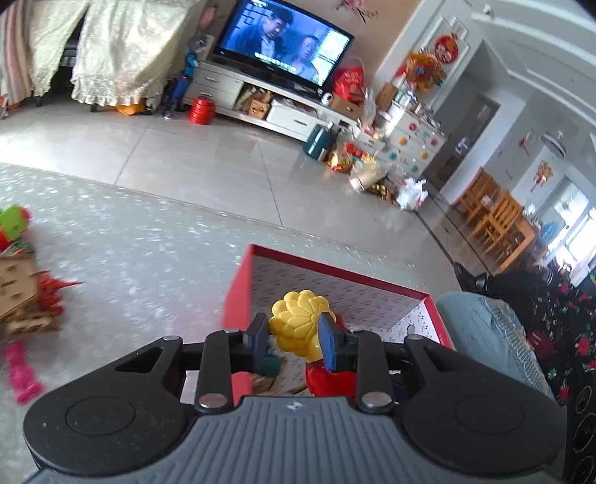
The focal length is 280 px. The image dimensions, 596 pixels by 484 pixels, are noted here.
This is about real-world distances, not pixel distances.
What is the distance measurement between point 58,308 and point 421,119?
2.692m

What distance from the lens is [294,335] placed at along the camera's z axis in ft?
0.486

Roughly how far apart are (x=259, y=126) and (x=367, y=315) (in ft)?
6.895

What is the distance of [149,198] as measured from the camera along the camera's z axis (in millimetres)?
416

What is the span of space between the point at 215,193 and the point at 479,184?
355.8 centimetres

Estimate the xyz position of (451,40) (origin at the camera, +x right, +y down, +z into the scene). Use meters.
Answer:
(1.631, -2.207, 1.868)

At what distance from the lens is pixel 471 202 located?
10.569 ft

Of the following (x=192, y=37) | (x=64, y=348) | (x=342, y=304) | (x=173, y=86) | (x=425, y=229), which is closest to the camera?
(x=64, y=348)

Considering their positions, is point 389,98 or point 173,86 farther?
point 389,98

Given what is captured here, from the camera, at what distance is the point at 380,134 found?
85.62 inches

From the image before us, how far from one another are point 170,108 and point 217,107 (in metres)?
0.379

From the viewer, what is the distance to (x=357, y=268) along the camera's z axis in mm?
593

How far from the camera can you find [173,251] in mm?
369

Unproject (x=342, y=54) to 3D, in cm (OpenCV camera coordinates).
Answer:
(39.0, -159.9, 178.9)

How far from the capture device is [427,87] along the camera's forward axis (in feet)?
7.030

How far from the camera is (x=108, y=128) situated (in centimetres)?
121.5

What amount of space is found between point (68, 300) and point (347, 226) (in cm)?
143.2

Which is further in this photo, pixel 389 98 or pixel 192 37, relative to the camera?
pixel 389 98

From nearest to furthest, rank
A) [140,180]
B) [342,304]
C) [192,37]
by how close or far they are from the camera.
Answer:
[342,304], [140,180], [192,37]

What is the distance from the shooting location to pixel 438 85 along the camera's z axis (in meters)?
2.143

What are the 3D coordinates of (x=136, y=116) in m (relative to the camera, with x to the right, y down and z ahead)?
(-1.020, -0.886, 1.424)

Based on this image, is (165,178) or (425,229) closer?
(165,178)

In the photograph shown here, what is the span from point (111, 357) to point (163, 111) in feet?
6.132
